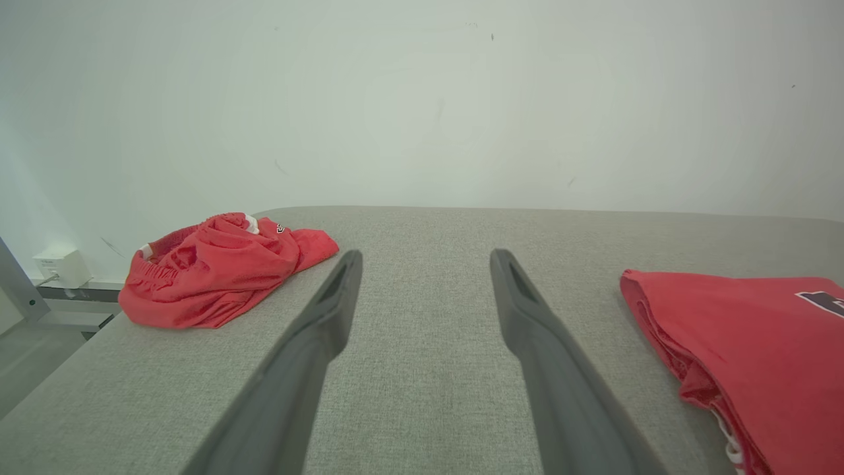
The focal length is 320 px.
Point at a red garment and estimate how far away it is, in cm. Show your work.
Pixel: (215, 268)
Opposite edges: (199, 224), (248, 309)
Size in the image = √((248 - 199)² + (309 - 224)²) = 98 px
True size ≈ 8.9 cm
Depth = focal length · true size / size in the image = 320 · 8.9 / 98 = 29.1 cm
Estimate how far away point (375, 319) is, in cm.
27.3
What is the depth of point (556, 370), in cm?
6.9
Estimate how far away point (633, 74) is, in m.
0.549
